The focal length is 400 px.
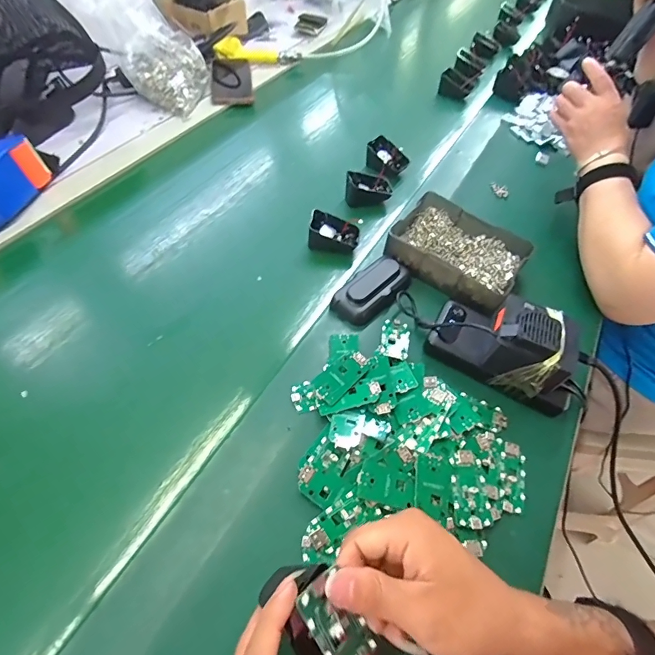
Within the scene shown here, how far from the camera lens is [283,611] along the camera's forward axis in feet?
0.760

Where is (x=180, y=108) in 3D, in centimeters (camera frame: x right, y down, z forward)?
(-26.0, -38.9, 71.8)

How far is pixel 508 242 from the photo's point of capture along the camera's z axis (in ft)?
1.739

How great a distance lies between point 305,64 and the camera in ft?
2.891

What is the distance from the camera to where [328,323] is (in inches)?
18.75

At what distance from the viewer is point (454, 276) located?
18.95 inches

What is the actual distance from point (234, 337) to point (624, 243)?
2.758 ft

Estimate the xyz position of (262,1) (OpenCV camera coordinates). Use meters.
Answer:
(-0.183, -0.926, 1.148)

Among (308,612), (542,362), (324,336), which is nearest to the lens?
(308,612)

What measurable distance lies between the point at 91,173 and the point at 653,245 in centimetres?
77.1

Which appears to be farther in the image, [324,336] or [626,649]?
[324,336]

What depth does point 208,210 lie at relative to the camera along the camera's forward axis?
0.588 m

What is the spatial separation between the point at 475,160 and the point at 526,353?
1.499ft

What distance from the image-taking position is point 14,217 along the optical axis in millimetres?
549

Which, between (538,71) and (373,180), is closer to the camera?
(373,180)

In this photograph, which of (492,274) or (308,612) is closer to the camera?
(308,612)

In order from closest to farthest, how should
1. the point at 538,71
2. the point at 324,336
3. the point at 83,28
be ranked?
the point at 324,336 < the point at 83,28 < the point at 538,71

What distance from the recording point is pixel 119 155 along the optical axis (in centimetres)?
66.4

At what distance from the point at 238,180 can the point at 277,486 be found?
18.69 inches

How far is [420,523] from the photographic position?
0.257m

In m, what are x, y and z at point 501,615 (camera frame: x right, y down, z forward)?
(0.101, 0.168, 0.235)

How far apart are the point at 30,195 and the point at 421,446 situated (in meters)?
0.610

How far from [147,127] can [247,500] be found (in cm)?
65.8
